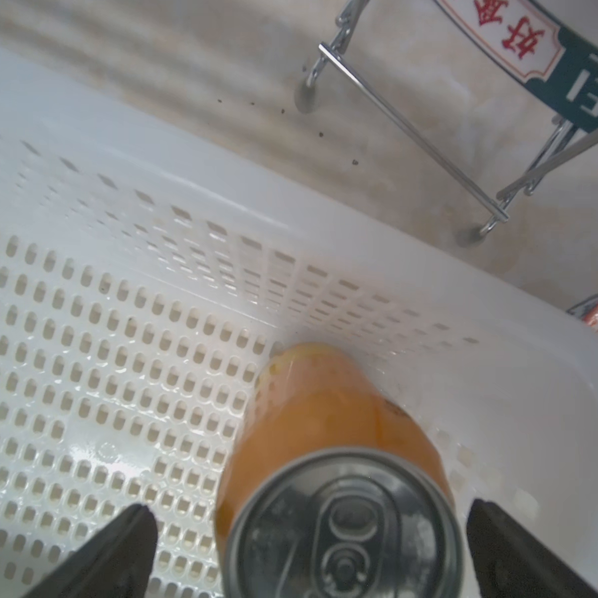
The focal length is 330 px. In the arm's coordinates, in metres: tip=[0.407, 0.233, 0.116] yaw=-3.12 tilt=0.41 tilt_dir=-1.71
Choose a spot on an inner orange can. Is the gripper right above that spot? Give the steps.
Inner orange can: pixel (333, 414)
Where the gripper would land: (315, 505)
Offset right in the picture ≈ 0.005 m
Offset up in the picture ≈ 0.025 m
Picture right, in the arm's axes = (cos(yaw), sin(yaw)) = (cos(-3.12), sin(-3.12)) = (-1.000, -0.022)
Picture up, in the arm's axes = (-sin(yaw), cos(yaw)) = (0.022, -1.000)
Move = offset right × picture right + offset up × picture up = 0.005 × (-1.000, -0.022) + 0.025 × (0.022, -1.000) = (-0.004, -0.025) m
Target = tip + move = (0.407, 0.233) + (-0.004, -0.025) = (0.403, 0.208) m
Distance to move = √((-0.004)² + (-0.025)²) = 0.025 m
Lined up (within 0.02 m)? 0.025 ≥ 0.02, so no
